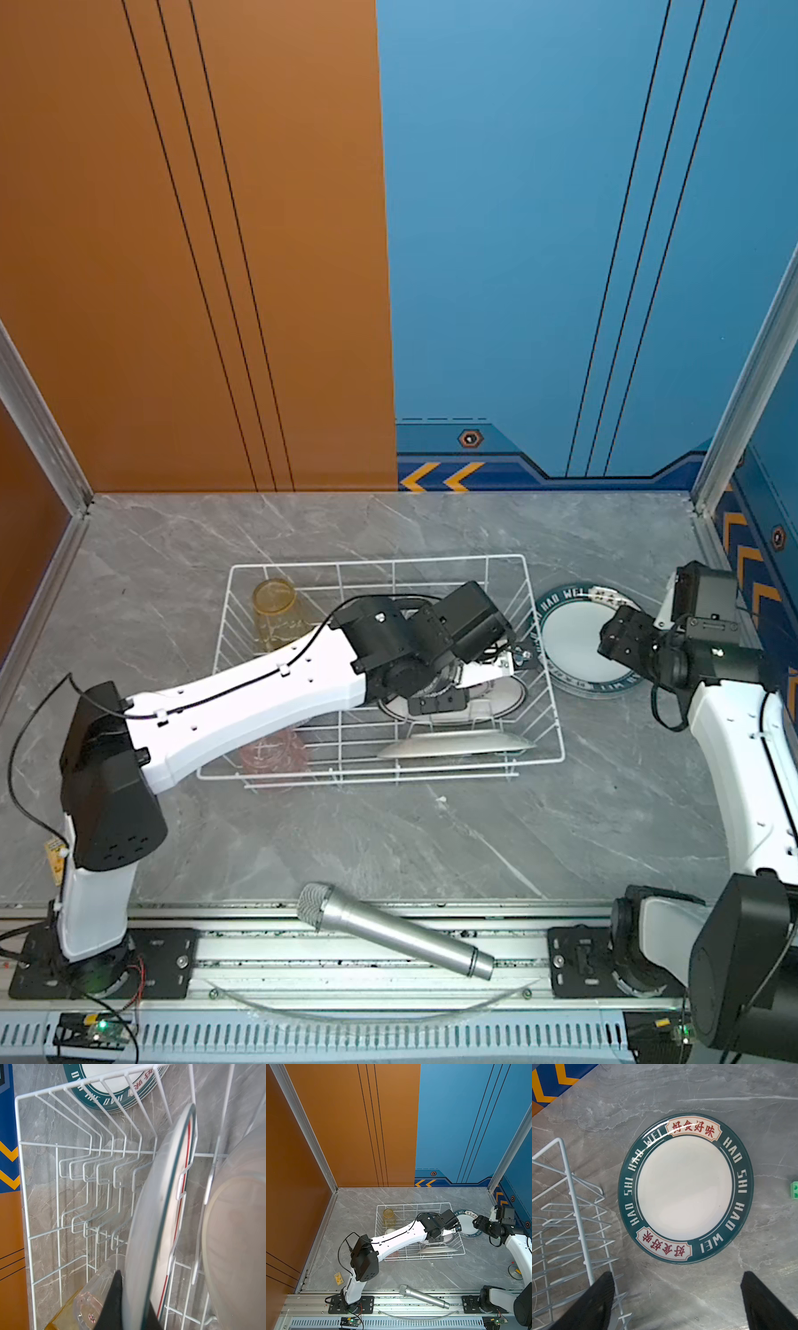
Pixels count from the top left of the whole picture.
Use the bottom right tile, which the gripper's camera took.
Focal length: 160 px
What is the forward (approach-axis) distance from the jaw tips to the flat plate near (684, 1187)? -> Close to 15.8 centimetres.
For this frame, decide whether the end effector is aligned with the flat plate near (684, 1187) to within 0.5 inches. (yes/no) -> no
